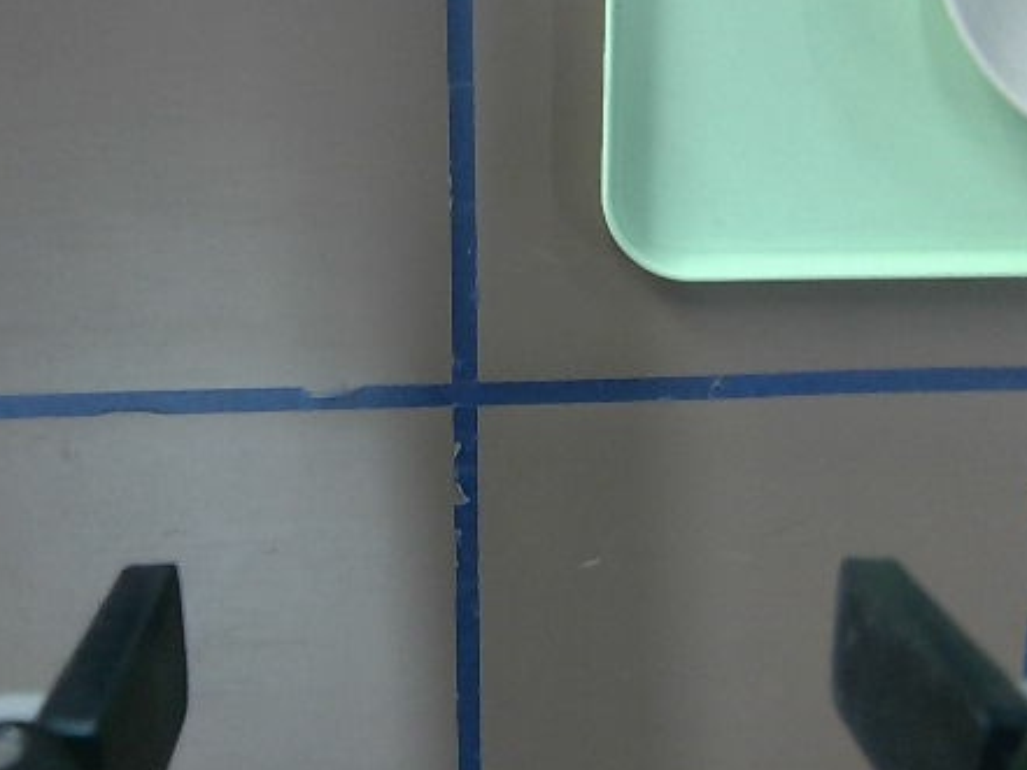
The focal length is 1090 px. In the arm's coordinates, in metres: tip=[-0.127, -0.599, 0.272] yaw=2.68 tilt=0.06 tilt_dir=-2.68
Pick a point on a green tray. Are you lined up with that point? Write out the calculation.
Green tray: pixel (806, 124)
Where the gripper would land: (448, 315)
Error right in the image ~ 0.139 m
Error up in the image ~ 0.071 m
Image right, in the arm's axes = (cos(yaw), sin(yaw)) = (cos(2.68), sin(2.68)) = (-0.895, 0.445)
Image up, in the arm's axes = (-sin(yaw), cos(yaw)) = (-0.445, -0.895)
Move = error right * image right + error up * image up = 0.139 * (-0.895, 0.445) + 0.071 * (-0.445, -0.895) = (-0.156, -0.002) m
New position = tip + move = (-0.127, -0.599) + (-0.156, -0.002) = (-0.283, -0.601) m
Distance to move = sqrt((-0.156)**2 + (-0.002)**2) = 0.156 m
Lined up (within 0.02 m)? 0.156 >= 0.02, so no
